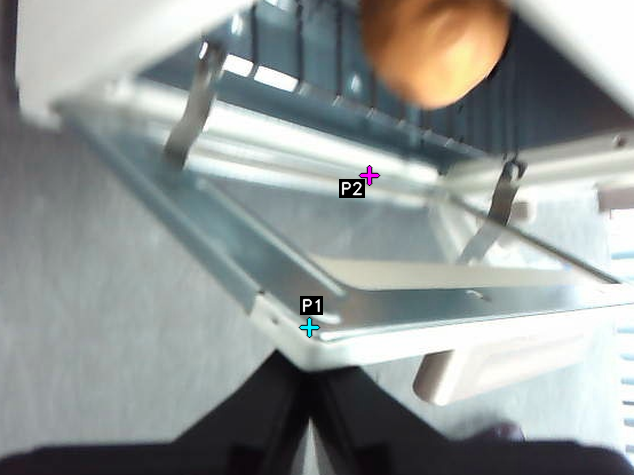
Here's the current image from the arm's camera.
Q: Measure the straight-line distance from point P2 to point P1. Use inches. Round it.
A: Around 10 inches, point to point.
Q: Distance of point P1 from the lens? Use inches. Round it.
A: I'd say 4 inches.
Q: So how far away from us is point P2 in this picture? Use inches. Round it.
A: Roughly 13 inches from the viewpoint.
